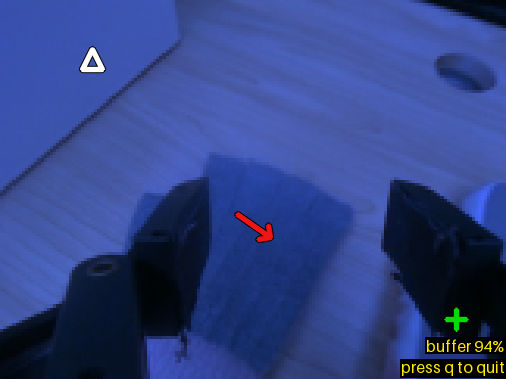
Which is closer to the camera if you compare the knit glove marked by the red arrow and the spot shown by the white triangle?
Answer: The knit glove marked by the red arrow.
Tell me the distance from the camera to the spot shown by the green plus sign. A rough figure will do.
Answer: 71 mm.
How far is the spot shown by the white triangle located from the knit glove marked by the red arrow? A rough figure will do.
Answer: 157 mm.
